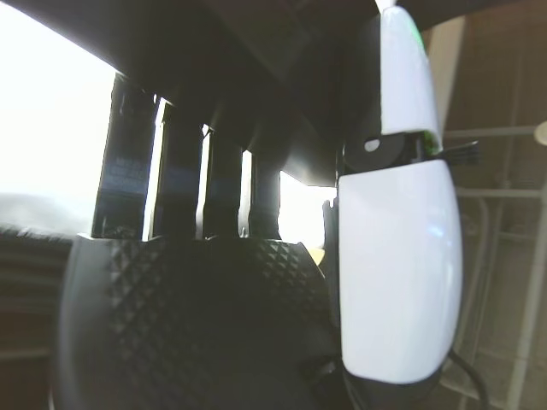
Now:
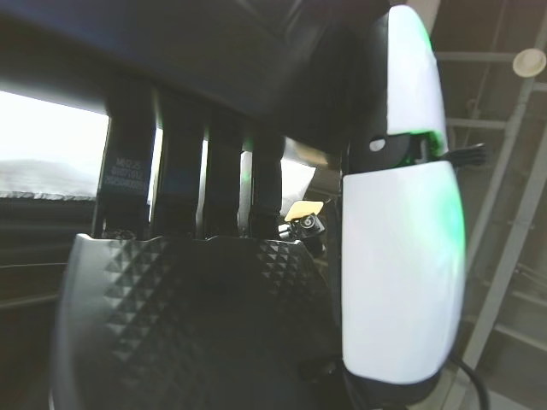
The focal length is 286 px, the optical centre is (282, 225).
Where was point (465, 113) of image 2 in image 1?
[495, 185]
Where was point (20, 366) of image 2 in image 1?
out of view
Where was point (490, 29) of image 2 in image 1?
[506, 108]
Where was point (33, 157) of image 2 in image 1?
[23, 189]
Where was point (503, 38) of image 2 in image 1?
[522, 115]
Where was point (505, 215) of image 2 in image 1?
out of view
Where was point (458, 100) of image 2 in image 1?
[485, 173]
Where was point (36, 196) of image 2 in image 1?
[23, 230]
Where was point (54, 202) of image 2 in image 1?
[39, 241]
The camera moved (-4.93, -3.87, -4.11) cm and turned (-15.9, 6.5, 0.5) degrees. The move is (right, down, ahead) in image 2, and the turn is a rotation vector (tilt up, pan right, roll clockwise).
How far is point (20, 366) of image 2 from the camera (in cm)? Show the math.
In image 1: out of view, so can't triangulate
Depth ~ 41.3 cm
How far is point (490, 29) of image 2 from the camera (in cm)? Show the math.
In image 1: (506, 108)
Lens distortion: too large to triangulate
Depth ~ 194.4 cm
